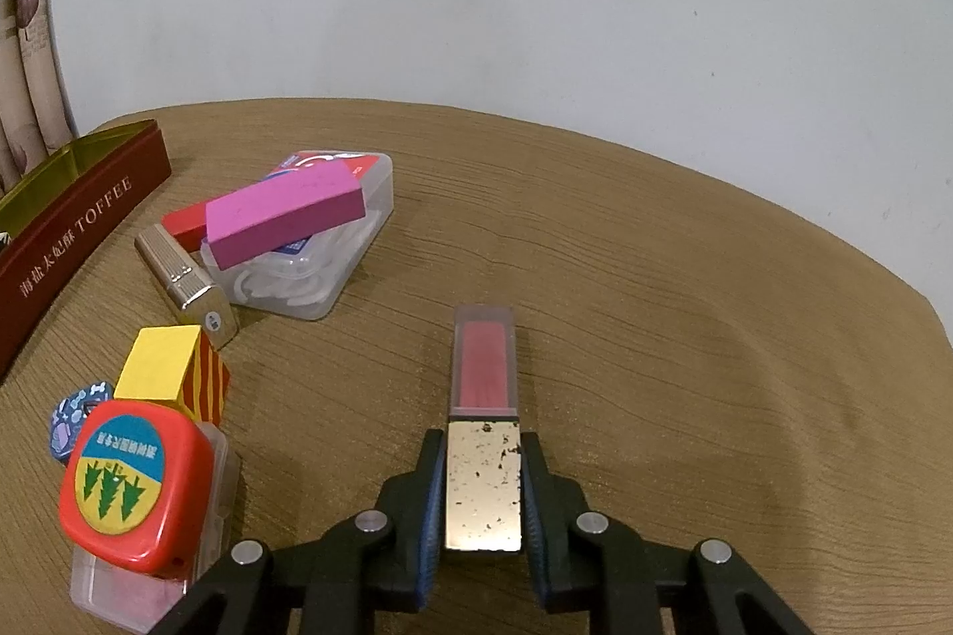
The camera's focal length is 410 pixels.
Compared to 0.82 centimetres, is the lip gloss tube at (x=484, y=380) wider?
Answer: yep
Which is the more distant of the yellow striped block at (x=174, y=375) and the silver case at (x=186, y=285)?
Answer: My answer is the silver case.
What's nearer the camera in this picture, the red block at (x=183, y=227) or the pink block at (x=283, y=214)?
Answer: The pink block, by the look of it.
